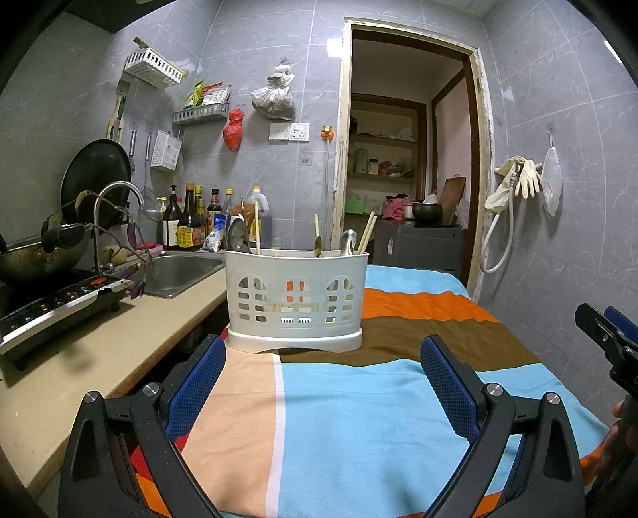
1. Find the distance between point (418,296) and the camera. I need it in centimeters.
It's roughly 54.7 cm from the lens.
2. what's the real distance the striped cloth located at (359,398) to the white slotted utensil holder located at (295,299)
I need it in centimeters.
I'd say 13.7 cm.
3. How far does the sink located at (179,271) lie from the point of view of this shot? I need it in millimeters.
Around 801 mm.
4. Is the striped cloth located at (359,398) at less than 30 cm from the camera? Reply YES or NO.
YES
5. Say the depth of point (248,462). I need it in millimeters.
About 136 mm from the camera.
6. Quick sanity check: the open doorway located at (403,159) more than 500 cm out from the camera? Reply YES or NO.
NO
